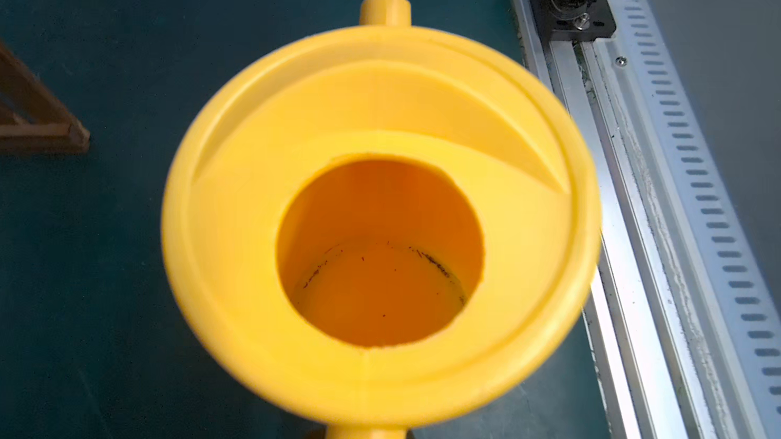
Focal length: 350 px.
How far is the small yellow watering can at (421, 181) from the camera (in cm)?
6.5
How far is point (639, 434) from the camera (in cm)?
21.4
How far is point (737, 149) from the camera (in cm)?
29.2
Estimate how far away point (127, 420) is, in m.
0.203
